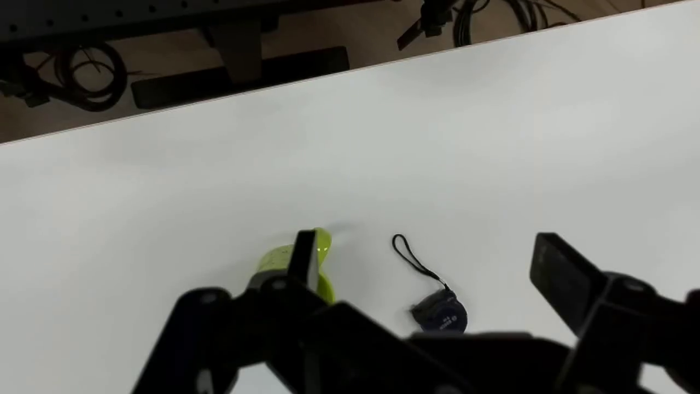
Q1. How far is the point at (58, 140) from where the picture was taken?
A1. Roughly 44.3 centimetres from the viewpoint.

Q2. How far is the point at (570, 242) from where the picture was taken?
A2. Roughly 58.7 centimetres from the viewpoint.

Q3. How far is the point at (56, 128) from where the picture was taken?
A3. Roughly 123.3 centimetres from the viewpoint.

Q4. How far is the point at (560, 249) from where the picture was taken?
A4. Roughly 14.0 centimetres from the viewpoint.

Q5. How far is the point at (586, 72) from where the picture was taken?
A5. Roughly 57.1 centimetres from the viewpoint.

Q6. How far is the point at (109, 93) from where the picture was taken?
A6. Roughly 119.4 centimetres from the viewpoint.

